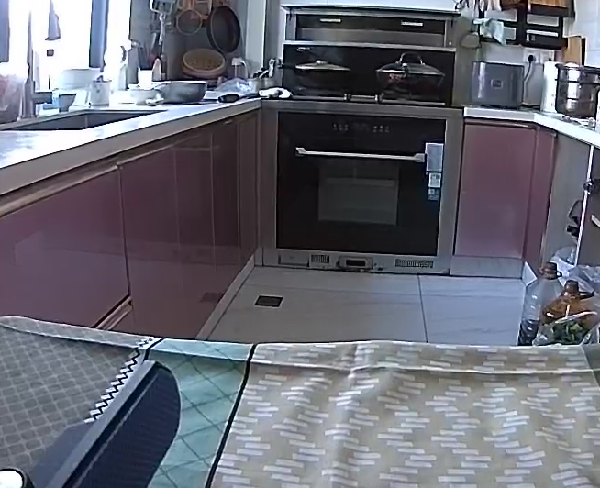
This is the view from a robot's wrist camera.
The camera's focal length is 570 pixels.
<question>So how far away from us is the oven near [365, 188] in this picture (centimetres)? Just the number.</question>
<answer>253.9</answer>
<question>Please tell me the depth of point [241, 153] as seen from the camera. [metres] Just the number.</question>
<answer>2.423</answer>
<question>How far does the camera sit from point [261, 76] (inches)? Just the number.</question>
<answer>109.6</answer>
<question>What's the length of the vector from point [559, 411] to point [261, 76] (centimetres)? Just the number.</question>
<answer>263.4</answer>
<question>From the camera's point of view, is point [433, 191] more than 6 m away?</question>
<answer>Nope.</answer>
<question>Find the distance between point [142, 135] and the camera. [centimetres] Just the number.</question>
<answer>131.2</answer>
